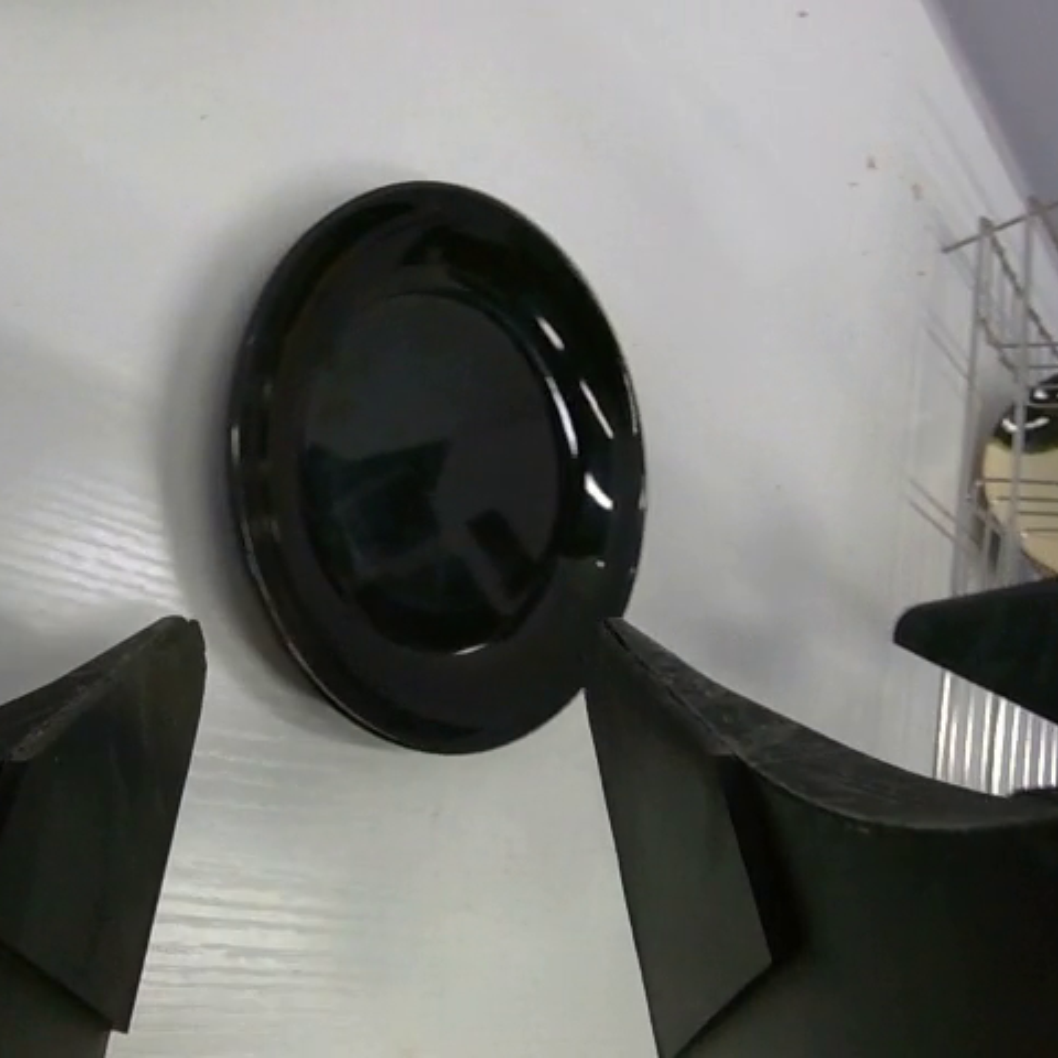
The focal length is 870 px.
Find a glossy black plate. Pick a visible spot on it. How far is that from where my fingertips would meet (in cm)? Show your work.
Where the fingertips would meet: at (393, 635), depth: about 14.9 cm
Glossy black plate: at (437, 435), depth: about 23.3 cm
Ahead = object depth - fingertip depth = 23.3 - 14.9 = 8.4 cm
Right of the fingertips: about 0.9 cm
Down from the fingertips: about -4.5 cm
Straight-line distance = sqrt(ahead^2 + right^2 + down^2) = sqrt(8.4^2 + 0.9^2 + (-4.5)^2) = 9.6 cm
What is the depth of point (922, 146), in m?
0.508
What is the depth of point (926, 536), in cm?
49.0
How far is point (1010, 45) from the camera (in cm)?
57.1
